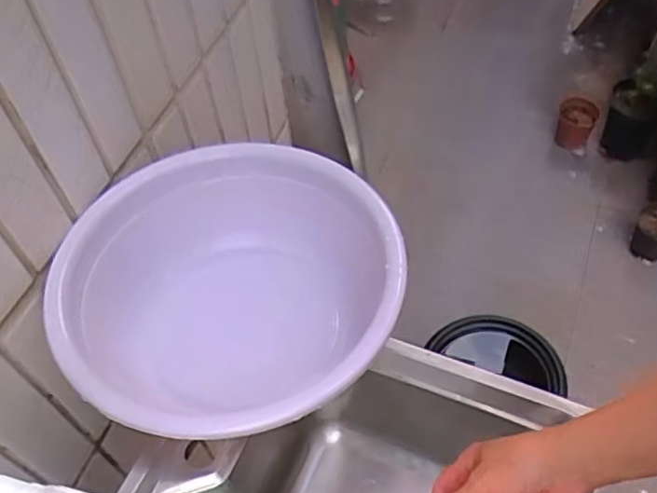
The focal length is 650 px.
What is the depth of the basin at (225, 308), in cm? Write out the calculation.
Edges: (43, 289), (404, 289)
Actual size ~ 36.3 cm
Size in pixels = 404 - 43 = 361 px
Depth = focal length * actual size / size in pixels = 650 * 36.3 / 361 = 65.4 cm
